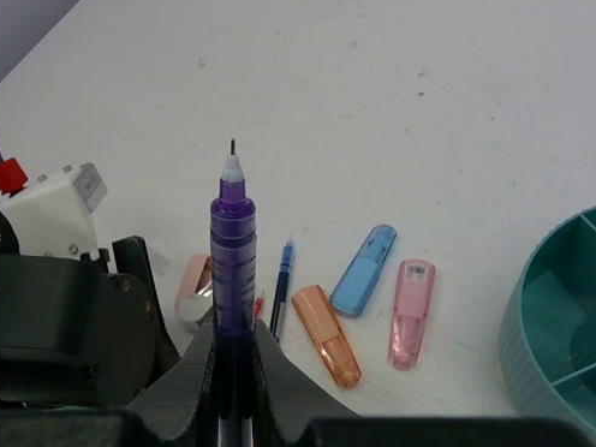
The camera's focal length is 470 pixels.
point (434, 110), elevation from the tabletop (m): 0.000
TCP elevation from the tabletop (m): 0.226
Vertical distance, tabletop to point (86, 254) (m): 0.137
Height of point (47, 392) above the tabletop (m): 0.197
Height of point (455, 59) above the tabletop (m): 0.000
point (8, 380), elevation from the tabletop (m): 0.204
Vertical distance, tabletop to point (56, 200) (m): 0.163
